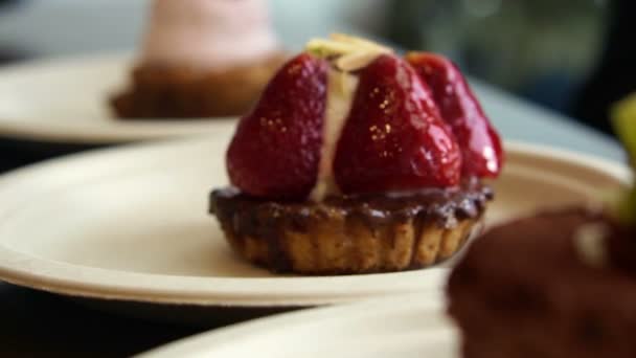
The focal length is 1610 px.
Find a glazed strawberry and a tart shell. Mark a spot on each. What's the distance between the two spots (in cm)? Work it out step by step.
Glazed strawberry: pixel (282, 134), depth ~ 45.6 cm
Tart shell: pixel (350, 230), depth ~ 45.2 cm
Difference across the image ~ 3.3 cm
Depth difference = 45.6 - 45.2 = 0.4 cm
Total distance = sqrt(difference across the image**2 + depth difference**2) = sqrt(3.3**2 + 0.4**2) = 3.3 cm
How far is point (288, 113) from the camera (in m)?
0.46
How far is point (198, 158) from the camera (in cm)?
57.8
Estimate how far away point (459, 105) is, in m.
0.47
